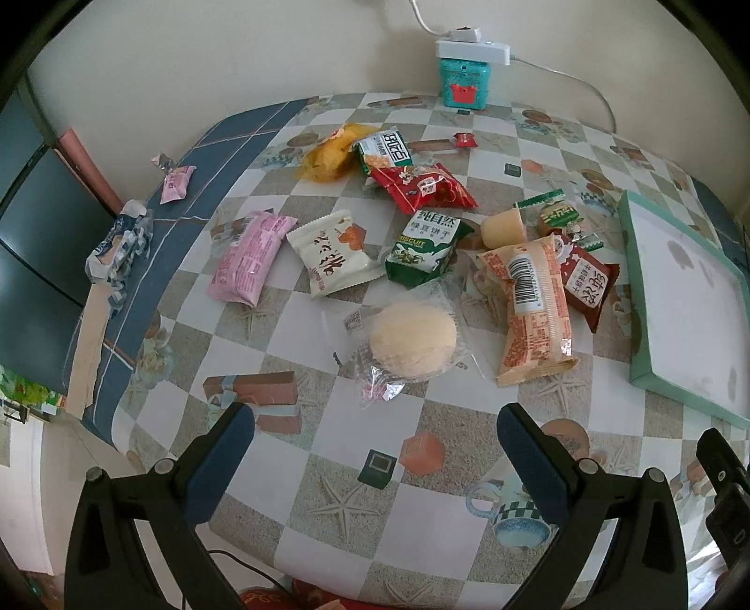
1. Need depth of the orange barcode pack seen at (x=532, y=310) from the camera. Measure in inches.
7.4 in
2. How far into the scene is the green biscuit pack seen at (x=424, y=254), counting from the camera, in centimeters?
23.8 cm
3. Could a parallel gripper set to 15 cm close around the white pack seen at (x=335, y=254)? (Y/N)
Y
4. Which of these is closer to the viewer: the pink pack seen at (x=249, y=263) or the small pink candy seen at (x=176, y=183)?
the pink pack
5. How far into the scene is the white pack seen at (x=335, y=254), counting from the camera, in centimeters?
26.3 cm
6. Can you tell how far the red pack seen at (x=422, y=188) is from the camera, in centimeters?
26.1 cm
